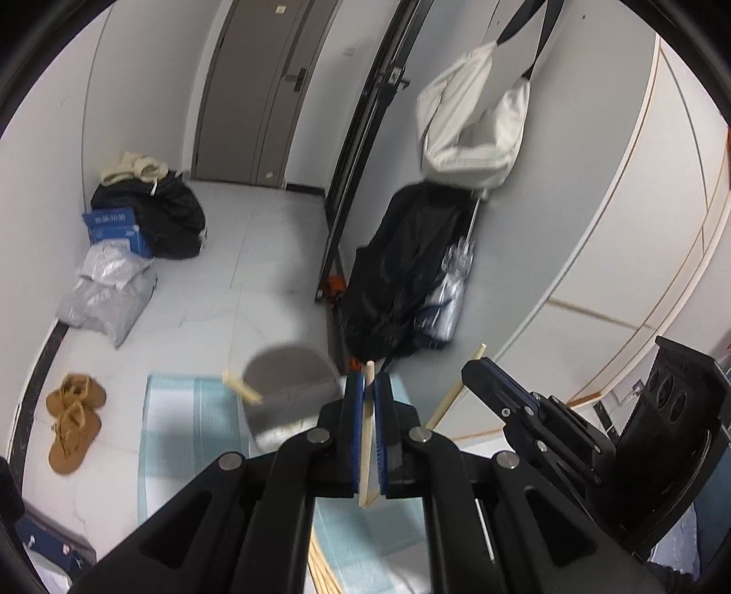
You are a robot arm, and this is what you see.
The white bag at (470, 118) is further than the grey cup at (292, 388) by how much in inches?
About 4.5 in
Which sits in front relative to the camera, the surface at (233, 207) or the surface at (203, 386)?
The surface at (203, 386)
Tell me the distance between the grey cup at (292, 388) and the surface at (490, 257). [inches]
About 16.2 in
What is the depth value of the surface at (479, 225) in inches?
About 19.9 in
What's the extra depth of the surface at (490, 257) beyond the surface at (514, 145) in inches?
About 4.8 in
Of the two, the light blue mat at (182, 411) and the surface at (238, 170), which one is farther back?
The surface at (238, 170)
